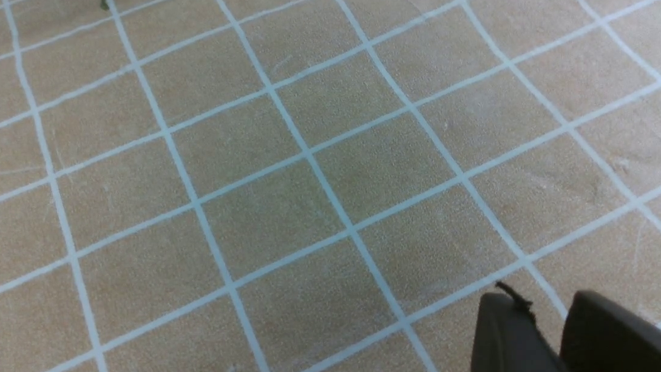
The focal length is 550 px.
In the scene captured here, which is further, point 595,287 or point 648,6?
point 648,6

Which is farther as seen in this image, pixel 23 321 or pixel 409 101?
pixel 409 101

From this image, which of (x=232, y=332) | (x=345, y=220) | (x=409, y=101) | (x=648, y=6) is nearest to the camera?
(x=232, y=332)

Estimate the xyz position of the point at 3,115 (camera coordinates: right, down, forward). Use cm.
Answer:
(-14.8, -3.2, 24.9)

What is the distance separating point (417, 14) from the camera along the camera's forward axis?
0.885 ft

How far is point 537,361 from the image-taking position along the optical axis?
0.089 m

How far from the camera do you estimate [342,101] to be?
0.243 metres

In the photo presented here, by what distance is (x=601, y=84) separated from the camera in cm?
24.0

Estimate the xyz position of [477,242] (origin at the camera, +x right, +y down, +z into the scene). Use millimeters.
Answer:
(55, 21, 203)

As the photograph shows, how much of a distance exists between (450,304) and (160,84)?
0.531 ft

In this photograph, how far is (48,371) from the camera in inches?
7.31

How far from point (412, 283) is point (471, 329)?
0.025m

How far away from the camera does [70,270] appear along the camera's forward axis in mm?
205

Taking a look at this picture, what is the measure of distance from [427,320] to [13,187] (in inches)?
6.90

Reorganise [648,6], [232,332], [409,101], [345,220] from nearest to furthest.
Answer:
[232,332] → [345,220] → [409,101] → [648,6]

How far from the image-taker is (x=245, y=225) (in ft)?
0.695

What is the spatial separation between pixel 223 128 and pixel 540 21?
157mm

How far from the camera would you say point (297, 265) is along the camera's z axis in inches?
7.94

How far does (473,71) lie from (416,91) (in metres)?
0.028

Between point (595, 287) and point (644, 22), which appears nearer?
point (595, 287)

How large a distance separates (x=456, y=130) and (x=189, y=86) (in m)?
0.122

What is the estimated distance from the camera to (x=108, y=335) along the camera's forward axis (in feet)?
0.627

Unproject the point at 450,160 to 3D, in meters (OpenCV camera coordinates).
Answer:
(0.049, -0.010, 0.223)
